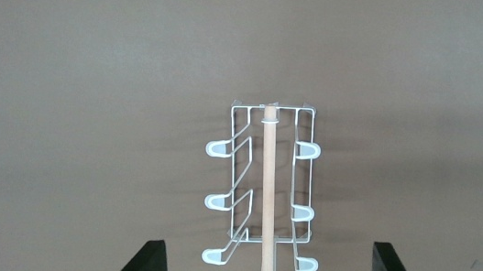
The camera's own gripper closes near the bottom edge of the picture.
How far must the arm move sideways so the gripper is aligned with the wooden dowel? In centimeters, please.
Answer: left by 1.6 centimetres
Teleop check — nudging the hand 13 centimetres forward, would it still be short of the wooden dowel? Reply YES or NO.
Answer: YES
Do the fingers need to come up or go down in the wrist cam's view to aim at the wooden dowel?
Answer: up
